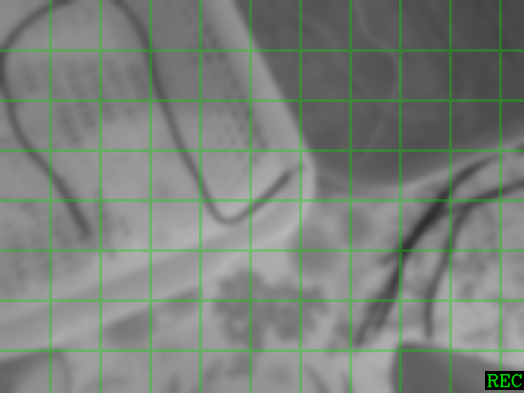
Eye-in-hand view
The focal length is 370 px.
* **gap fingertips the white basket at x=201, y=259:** 8 centimetres.
